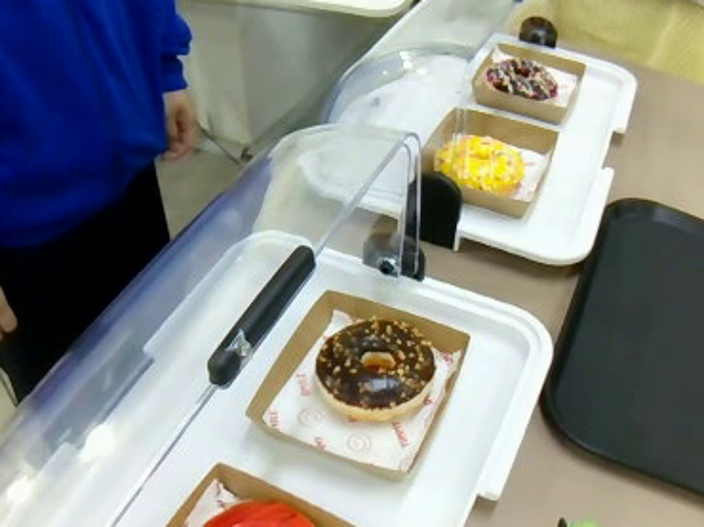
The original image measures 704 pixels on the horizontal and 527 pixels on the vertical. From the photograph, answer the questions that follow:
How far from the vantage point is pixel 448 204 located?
2.116 ft

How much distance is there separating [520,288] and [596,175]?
190 mm

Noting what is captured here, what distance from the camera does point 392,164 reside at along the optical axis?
1.730 feet

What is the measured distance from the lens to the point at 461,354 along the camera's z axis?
1.813 ft

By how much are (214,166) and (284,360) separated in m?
1.716

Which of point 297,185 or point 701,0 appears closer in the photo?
point 297,185

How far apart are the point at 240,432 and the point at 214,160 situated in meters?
1.783

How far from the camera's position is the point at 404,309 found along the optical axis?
593 mm

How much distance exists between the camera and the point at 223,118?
6.615ft

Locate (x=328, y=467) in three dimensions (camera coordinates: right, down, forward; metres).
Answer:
(-0.017, 0.149, 0.491)

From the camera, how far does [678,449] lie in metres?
0.504

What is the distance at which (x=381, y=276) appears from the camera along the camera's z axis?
60.9 centimetres

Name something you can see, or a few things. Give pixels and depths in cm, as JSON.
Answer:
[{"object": "black tray", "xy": [693, 352], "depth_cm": 57.9}]

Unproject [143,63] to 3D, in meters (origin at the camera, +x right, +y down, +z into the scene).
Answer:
(-0.248, -0.247, 0.789)

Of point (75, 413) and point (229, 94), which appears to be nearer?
point (75, 413)

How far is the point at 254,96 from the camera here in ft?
6.224

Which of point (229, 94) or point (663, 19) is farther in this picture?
point (229, 94)

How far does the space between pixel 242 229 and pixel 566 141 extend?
52.2cm
